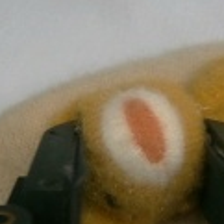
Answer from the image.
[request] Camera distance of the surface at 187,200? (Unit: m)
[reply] The depth is 0.103 meters.
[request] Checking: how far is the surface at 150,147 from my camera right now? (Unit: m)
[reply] It's about 0.096 meters away.
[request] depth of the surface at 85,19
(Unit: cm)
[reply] The depth is 18.7 centimeters.
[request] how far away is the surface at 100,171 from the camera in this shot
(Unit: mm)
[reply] I'd say 96 millimeters.
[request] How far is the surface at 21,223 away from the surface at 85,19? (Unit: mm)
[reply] Close to 135 millimeters.
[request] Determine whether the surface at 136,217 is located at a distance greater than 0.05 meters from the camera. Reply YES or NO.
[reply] YES
